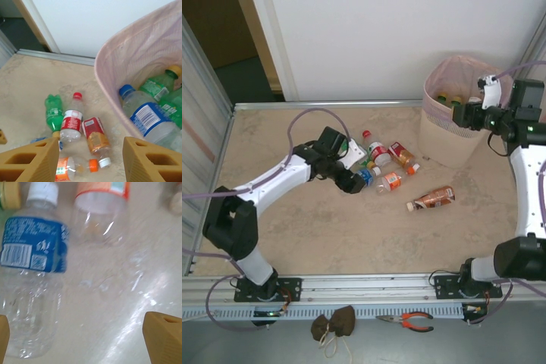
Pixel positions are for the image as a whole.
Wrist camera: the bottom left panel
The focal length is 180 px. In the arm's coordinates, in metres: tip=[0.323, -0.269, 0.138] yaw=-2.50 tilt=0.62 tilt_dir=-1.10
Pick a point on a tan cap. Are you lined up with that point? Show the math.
Tan cap: at (10, 193)
Going straight down, the gripper lands at: (61, 299)
Offset right in the picture ≈ -0.054 m
Offset up in the picture ≈ 0.104 m
Picture right, in the arm's axes = (cos(yaw), sin(yaw)) = (cos(-2.50), sin(-2.50)) = (-0.801, -0.598)
Picture up, in the arm's axes = (-sin(yaw), cos(yaw)) = (0.598, -0.801)
Move = offset right × picture right + offset up × picture up = -0.054 × (-0.801, -0.598) + 0.104 × (0.598, -0.801) = (0.105, -0.051) m
Target = tip + move = (0.323, -0.269) + (0.105, -0.051) = (0.428, -0.320) m
Length of the move = √(0.105² + (-0.051)²) = 0.117 m
Lined up (within 0.02 m)? 0.117 ≥ 0.02, so no
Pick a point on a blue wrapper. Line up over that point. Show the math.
Blue wrapper: at (33, 244)
Going straight down, the gripper lands at: (61, 299)
Offset right in the picture ≈ -0.027 m
Offset up in the picture ≈ 0.052 m
Picture right, in the arm's axes = (cos(yaw), sin(yaw)) = (cos(-2.50), sin(-2.50)) = (-0.801, -0.598)
Picture up, in the arm's axes = (-sin(yaw), cos(yaw)) = (0.598, -0.801)
Move = offset right × picture right + offset up × picture up = -0.027 × (-0.801, -0.598) + 0.052 × (0.598, -0.801) = (0.053, -0.026) m
Target = tip + move = (0.323, -0.269) + (0.053, -0.026) = (0.376, -0.295) m
Length of the move = √(0.053² + (-0.026)²) = 0.059 m
Lined up before moving (within 0.02 m)? 0.059 ≥ 0.02, so no
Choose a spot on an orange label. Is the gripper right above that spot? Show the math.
Orange label: at (102, 195)
Going straight down, the gripper lands at: (61, 299)
Offset right in the picture ≈ 0.035 m
Offset up in the picture ≈ 0.104 m
Picture right, in the arm's axes = (cos(yaw), sin(yaw)) = (cos(-2.50), sin(-2.50)) = (-0.801, -0.598)
Picture up, in the arm's axes = (-sin(yaw), cos(yaw)) = (0.598, -0.801)
Move = offset right × picture right + offset up × picture up = 0.035 × (-0.801, -0.598) + 0.104 × (0.598, -0.801) = (0.034, -0.104) m
Target = tip + move = (0.323, -0.269) + (0.034, -0.104) = (0.357, -0.373) m
Length of the move = √(0.034² + (-0.104)²) = 0.109 m
Lined up (within 0.02 m)? 0.109 ≥ 0.02, so no
